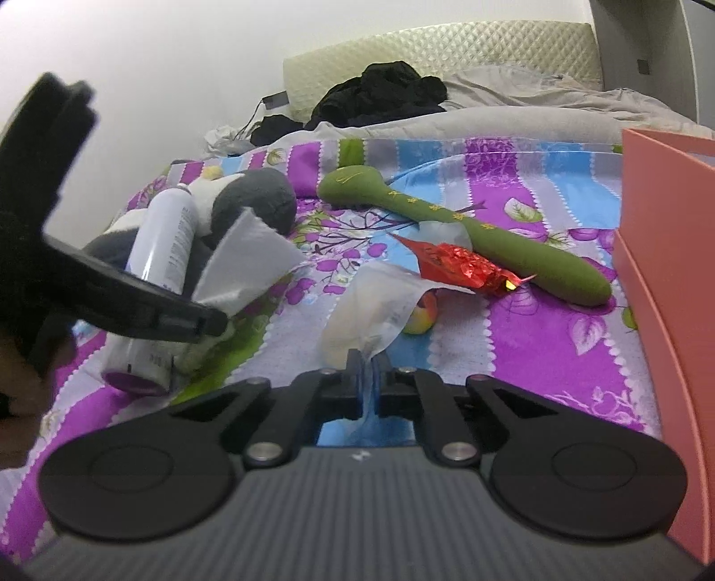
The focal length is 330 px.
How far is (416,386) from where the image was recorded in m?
0.100

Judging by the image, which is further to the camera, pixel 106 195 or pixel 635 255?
pixel 106 195

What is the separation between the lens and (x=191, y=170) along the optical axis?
703mm

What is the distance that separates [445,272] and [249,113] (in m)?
2.183

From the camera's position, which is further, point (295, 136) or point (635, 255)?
point (295, 136)

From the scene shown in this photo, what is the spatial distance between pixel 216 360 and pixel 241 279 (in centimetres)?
6.9

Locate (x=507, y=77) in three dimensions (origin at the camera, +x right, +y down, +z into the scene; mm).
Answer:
(442, -610, 802)

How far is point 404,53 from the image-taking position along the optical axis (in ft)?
4.944

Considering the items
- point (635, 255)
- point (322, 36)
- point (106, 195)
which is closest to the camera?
point (635, 255)

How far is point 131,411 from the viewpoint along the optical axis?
0.190 m

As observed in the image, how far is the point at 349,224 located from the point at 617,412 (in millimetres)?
352

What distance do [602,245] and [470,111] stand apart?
15.88 inches

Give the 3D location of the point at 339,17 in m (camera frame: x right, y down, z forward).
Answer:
(-0.131, -1.542, 1.509)

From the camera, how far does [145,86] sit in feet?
3.940

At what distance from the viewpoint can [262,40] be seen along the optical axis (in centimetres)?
165.3

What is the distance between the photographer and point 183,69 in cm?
143.5

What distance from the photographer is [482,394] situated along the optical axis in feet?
0.282
